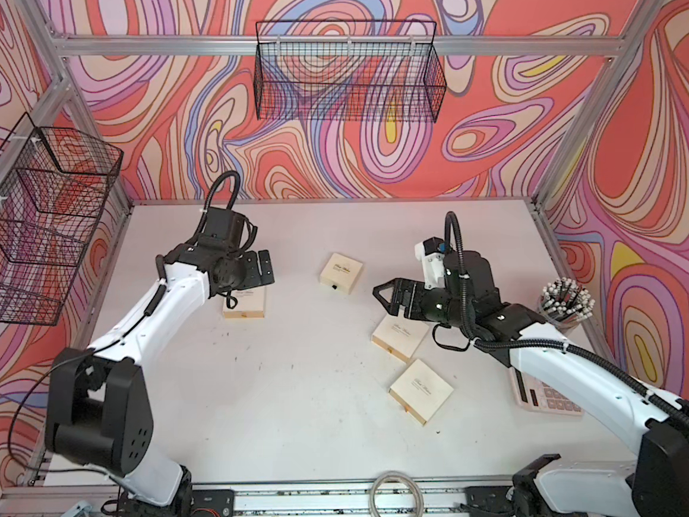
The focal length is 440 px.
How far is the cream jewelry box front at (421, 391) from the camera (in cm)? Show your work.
Real size: about 9.5 cm
Opposite edges: (405, 408), (437, 374)
Size in pixels = sqrt((437 - 405)^2 + (408 - 374)^2) = 47 px
Distance = focal length * real size / size in pixels = 440 * 9.5 / 47 = 88.9 cm
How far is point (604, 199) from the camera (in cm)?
100.5
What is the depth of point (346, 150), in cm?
114.1
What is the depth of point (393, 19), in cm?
89.9
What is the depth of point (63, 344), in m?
0.976
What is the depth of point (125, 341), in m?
0.478
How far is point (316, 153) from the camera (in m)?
1.153
